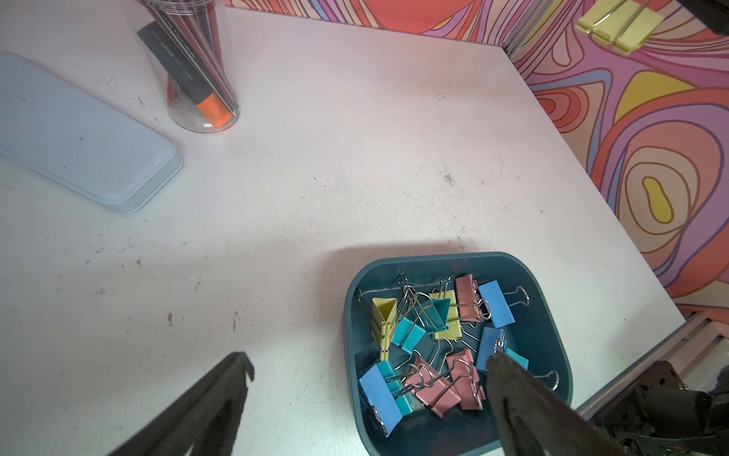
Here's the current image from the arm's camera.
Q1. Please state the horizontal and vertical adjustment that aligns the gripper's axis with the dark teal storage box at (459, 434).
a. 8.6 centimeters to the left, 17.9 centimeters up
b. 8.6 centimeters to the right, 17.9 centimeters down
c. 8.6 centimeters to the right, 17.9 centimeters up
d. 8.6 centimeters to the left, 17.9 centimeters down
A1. b

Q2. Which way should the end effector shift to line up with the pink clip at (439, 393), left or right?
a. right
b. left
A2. a

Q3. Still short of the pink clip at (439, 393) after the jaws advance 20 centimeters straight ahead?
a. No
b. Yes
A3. a

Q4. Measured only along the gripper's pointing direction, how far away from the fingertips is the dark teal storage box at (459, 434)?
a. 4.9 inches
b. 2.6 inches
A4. b

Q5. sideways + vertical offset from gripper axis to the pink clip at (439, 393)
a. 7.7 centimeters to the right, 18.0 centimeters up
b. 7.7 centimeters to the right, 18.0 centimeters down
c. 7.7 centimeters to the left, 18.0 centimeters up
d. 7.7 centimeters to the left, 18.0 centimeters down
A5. b

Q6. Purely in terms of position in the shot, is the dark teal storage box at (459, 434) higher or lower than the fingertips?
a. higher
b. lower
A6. b

